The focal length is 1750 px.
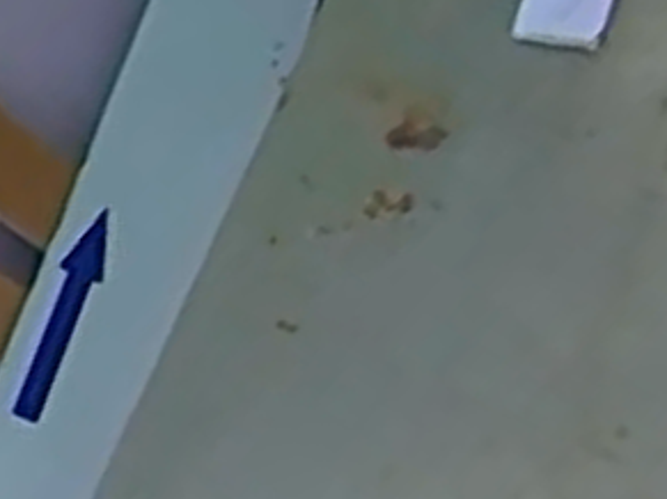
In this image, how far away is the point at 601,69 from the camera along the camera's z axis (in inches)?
21.35

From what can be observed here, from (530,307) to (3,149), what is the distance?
1.038 metres

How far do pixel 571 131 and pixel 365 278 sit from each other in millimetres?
85

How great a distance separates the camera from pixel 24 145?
57.83 inches

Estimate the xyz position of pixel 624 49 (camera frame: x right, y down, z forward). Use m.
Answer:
(0.092, -0.064, 0.552)

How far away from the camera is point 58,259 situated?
1453 mm

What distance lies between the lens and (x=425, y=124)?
0.522m

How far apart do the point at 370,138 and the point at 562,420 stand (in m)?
0.115

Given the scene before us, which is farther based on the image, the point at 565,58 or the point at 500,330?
the point at 565,58

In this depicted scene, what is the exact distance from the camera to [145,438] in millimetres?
459

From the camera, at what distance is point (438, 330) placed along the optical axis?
0.476m

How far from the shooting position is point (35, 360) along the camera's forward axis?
4.550 ft

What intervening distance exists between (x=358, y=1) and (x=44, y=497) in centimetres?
86.8

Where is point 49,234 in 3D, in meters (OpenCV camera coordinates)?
(-0.234, -0.012, 1.463)

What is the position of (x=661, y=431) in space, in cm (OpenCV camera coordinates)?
(8.4, 4.7, 44.3)

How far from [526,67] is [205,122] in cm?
119.5

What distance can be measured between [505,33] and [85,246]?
3.129ft

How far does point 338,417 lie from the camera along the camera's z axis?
45.8cm

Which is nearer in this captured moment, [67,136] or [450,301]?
[450,301]

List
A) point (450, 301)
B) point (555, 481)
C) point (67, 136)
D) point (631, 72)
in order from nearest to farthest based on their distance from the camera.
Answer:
point (555, 481), point (450, 301), point (631, 72), point (67, 136)

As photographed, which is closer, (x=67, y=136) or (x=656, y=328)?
(x=656, y=328)

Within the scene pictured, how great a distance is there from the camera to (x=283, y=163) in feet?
1.686

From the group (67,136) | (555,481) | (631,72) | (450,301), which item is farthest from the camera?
(67,136)
